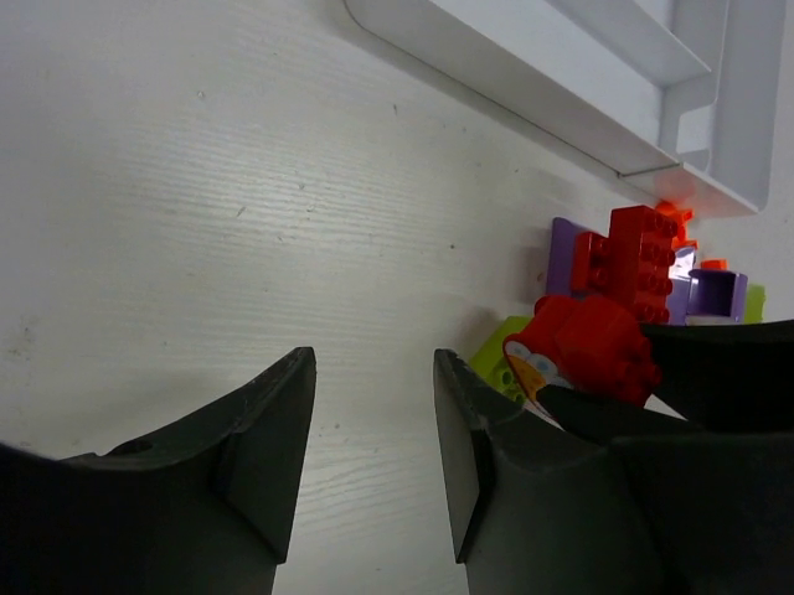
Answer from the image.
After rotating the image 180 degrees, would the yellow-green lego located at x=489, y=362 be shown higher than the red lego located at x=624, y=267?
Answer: Yes
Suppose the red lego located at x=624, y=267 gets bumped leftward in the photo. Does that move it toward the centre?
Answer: Yes
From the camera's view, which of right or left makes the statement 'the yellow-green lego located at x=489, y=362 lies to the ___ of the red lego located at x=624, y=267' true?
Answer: Left
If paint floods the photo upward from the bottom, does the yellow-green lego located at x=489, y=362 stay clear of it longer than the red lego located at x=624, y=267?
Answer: No
